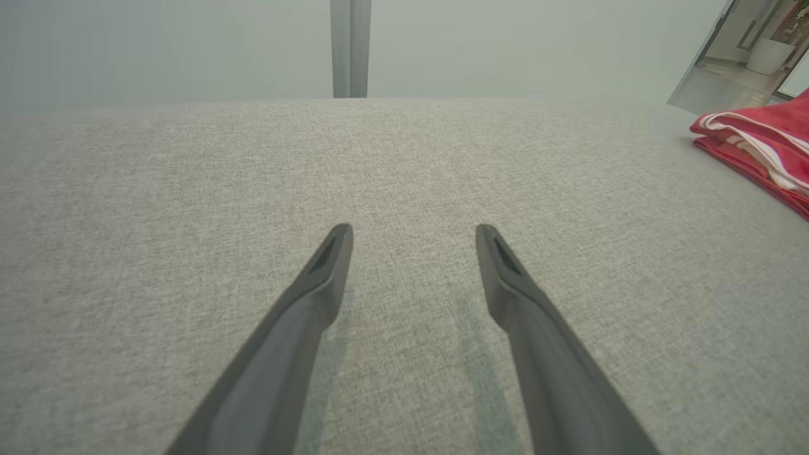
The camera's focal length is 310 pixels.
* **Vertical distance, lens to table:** 4 inches.
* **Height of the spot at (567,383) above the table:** 2 inches.
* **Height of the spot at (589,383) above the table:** 2 inches.
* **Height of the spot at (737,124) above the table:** 1 inch.
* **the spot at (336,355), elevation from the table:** 0 inches.
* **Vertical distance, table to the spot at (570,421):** 2 inches.
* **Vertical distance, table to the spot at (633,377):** 0 inches.
